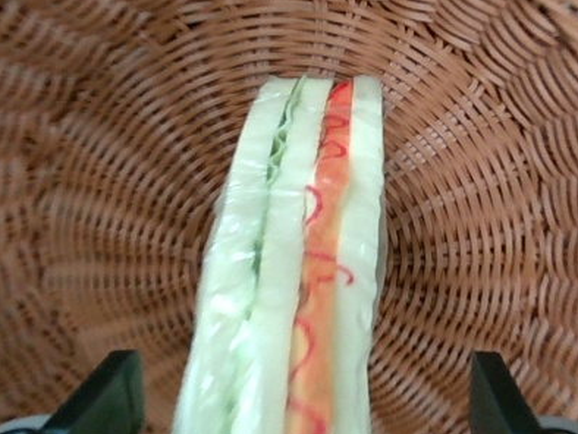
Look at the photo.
For the log: distance between the spot at pixel (550,18) and the sandwich @ (307,289)?
Answer: approximately 11.6 centimeters
For this image, is the camera closer to the sandwich @ (307,289) or not, when compared with the basket @ (57,113)? Return a boolean.
Answer: true
Which is nearer to us in this shot, the spot at pixel (276,311) or the spot at pixel (484,153)?
Answer: the spot at pixel (276,311)
i need the depth for the spot at pixel (324,216)
Answer: approximately 17.5 centimeters
Can you tell how far the spot at pixel (371,383) is from the camera?
Answer: approximately 25.8 centimeters
Range to the spot at pixel (550,18)?
Answer: approximately 17.2 centimeters
How far from the basket @ (57,113) is the spot at pixel (276,311)?
Answer: approximately 14.5 centimeters
Is the spot at pixel (21,198) less than 49 centimeters away from where the picture was taken? Return a boolean.
Answer: true
